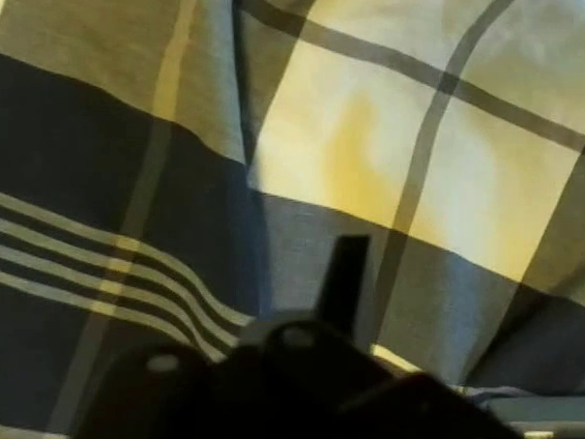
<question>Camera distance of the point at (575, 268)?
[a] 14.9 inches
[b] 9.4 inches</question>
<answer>[a] 14.9 inches</answer>
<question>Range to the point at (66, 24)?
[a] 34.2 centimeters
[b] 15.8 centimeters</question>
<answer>[a] 34.2 centimeters</answer>
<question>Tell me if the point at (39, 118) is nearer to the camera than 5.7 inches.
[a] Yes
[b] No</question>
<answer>[b] No</answer>
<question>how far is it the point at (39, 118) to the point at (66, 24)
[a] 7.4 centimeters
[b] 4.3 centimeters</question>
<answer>[b] 4.3 centimeters</answer>
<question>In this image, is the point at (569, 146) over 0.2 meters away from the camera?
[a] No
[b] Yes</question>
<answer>[b] Yes</answer>
